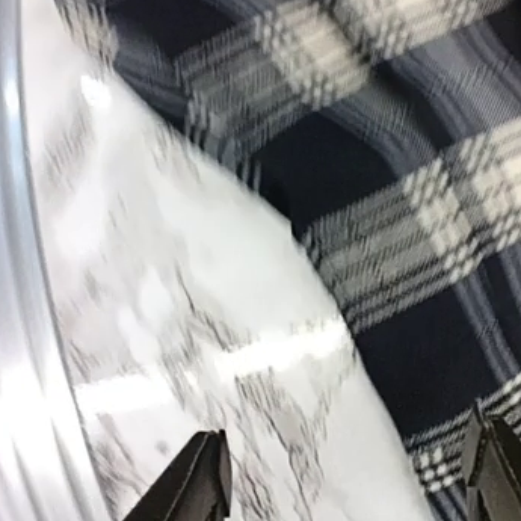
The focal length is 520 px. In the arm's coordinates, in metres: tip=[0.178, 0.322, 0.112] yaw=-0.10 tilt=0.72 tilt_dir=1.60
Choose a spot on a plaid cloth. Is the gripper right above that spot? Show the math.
Plaid cloth: pixel (514, 67)
Where the gripper would land: (363, 395)
Offset right in the image ≈ 0.062 m
Offset up in the image ≈ 0.117 m
Image right, in the arm's axes = (cos(yaw), sin(yaw)) = (cos(-0.10), sin(-0.10)) = (0.995, -0.100)
Image up, in the arm's axes = (-sin(yaw), cos(yaw)) = (0.100, 0.995)
Move = offset right · image right + offset up · image up = 0.062 · (0.995, -0.100) + 0.117 · (0.100, 0.995) = (0.073, 0.110) m
Goal = tip + move = (0.178, 0.322) + (0.073, 0.110) = (0.251, 0.432) m
Distance to move = √(0.073² + 0.110²) = 0.132 m
Lined up (within 0.02 m)? 0.132 ≥ 0.02, so no
